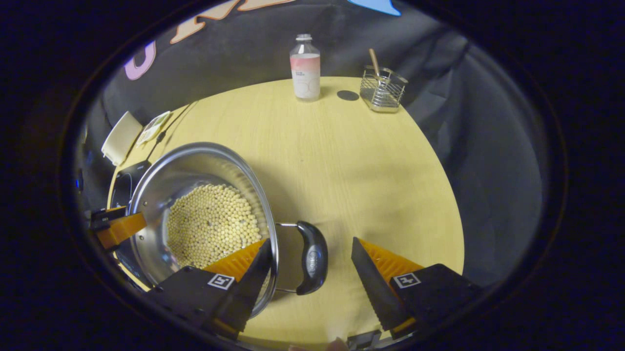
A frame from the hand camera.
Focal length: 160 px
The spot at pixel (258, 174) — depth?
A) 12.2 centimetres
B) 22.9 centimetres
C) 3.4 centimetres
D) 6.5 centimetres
B
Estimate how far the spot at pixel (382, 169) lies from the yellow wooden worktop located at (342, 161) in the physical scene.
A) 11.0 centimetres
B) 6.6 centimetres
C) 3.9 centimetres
B
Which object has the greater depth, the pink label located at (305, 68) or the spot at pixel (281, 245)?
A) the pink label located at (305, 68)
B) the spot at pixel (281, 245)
A
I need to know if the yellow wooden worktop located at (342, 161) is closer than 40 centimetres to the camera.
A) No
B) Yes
B
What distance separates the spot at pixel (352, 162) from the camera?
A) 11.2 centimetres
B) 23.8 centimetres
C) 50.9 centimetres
B
